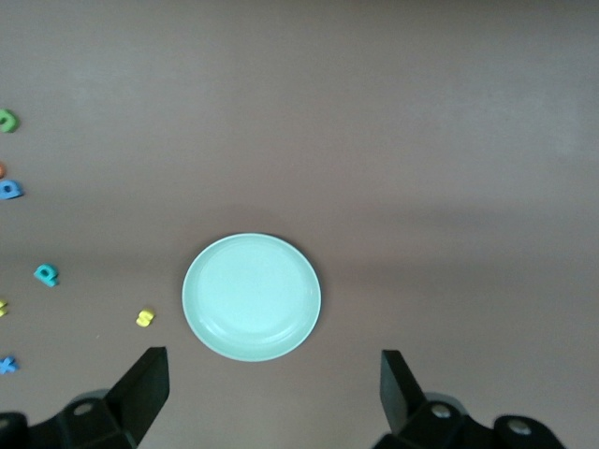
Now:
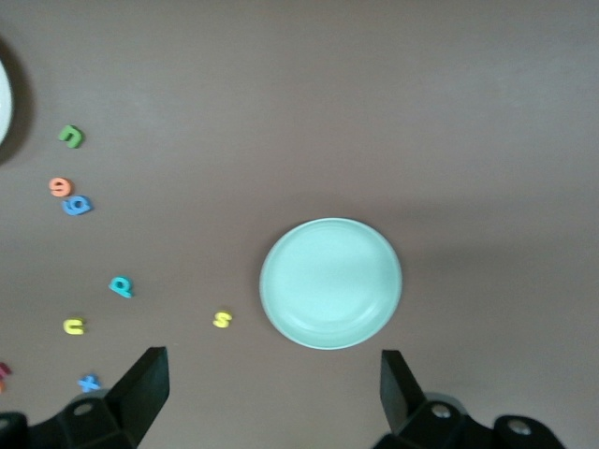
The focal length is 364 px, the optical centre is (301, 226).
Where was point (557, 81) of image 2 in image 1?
[495, 126]
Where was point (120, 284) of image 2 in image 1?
[45, 273]
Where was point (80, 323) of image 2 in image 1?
[2, 305]
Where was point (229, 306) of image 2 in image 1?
[154, 306]
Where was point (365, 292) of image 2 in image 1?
[287, 308]
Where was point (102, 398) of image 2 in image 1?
on the gripper
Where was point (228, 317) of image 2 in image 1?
[151, 317]
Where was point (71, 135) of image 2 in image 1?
[5, 119]
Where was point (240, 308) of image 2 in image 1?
[163, 309]
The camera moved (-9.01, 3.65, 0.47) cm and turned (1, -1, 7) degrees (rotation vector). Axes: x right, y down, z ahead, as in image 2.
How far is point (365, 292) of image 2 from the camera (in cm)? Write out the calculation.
In image 1: (287, 308)
Lens distortion: small
Without the rotation = (287, 308) rotated by (-1, 1, -7) degrees = (304, 315)
Shift in x = 304 − 365 = -61 px
Pixels from centre = 304 − 301 = 3 px
Depth = (focal length × move right − pixels from centre × move ahead) ÷ shift = (364 × (-9.01) − 3 × 0.47) ÷ (-61) = (-3279.64 − 1.41) ÷ (-61) = -3281.05 ÷ (-61) = 53.8 cm
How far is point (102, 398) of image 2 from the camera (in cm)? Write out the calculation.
In image 1: it moves with the camera, so can't triangulate
Estimated depth ≈ 11.6 cm
